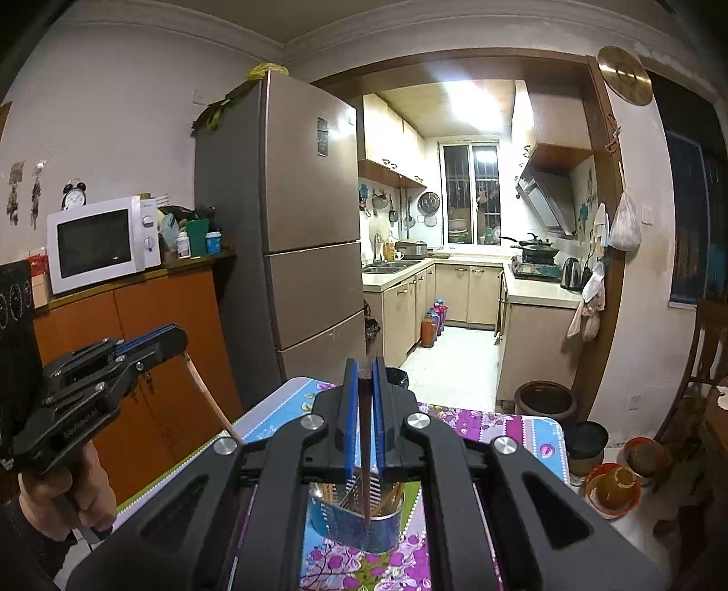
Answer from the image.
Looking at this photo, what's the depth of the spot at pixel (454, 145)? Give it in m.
about 3.01 meters
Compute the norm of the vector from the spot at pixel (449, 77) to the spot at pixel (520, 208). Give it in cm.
about 213 centimeters
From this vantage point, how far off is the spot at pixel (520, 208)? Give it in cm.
about 279 centimeters
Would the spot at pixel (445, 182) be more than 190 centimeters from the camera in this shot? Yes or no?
yes
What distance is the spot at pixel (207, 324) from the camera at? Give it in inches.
about 37 inches
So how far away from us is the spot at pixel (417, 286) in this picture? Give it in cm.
about 246 centimeters
